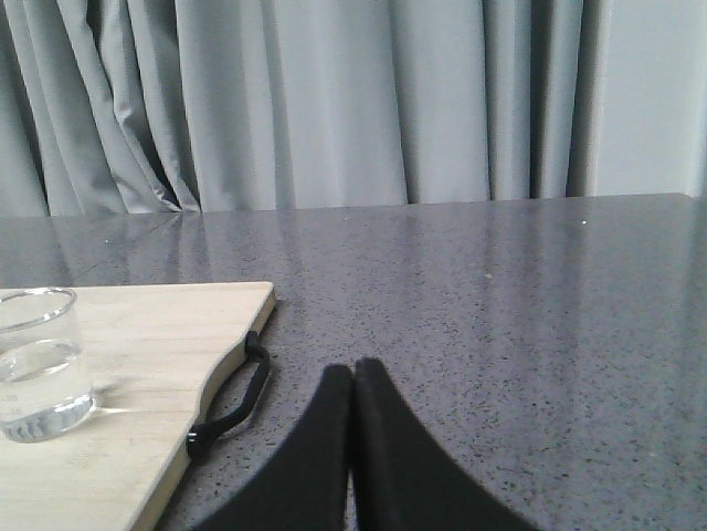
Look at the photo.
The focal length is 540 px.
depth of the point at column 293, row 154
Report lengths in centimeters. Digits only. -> 76.8
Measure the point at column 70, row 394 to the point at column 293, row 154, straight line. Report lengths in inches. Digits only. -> 21.2
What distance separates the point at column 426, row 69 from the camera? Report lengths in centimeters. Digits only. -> 69.3
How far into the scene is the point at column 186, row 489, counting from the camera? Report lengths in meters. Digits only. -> 0.247
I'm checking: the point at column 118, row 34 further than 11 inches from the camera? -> yes
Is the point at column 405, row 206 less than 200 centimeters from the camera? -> yes
